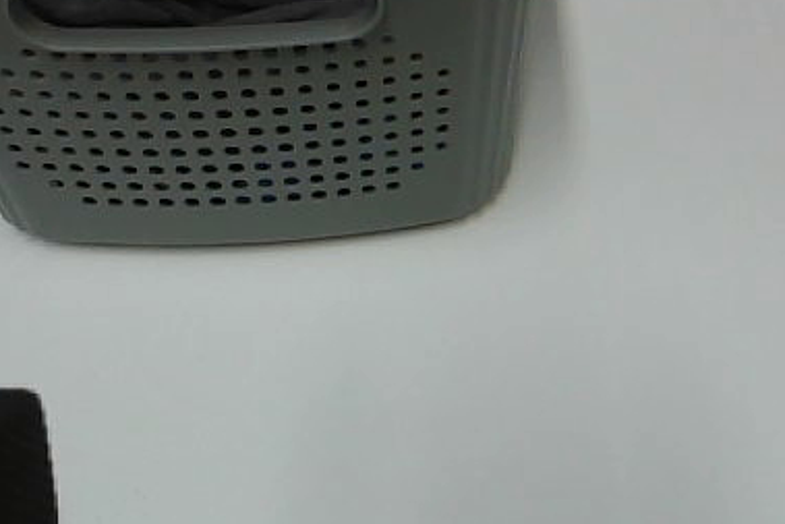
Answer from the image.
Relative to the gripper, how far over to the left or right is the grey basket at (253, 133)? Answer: 7.2 centimetres to the left
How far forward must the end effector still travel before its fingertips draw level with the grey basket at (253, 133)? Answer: 26.7 centimetres
